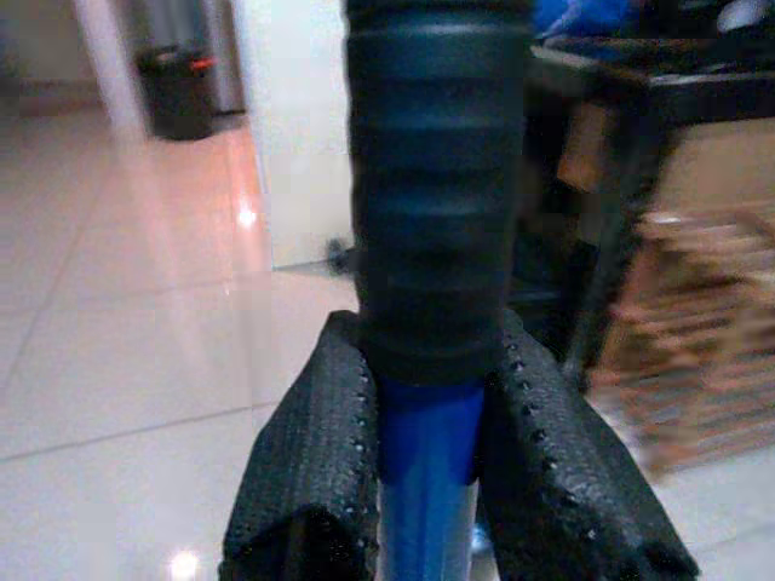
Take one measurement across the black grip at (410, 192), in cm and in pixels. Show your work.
Real size ≈ 2.2 cm
Opposite edges: (352, 192), (516, 192)
Size in the image = 516 − 352 = 164 px
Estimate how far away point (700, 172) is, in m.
0.884
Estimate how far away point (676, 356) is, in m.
0.819
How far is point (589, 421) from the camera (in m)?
0.065
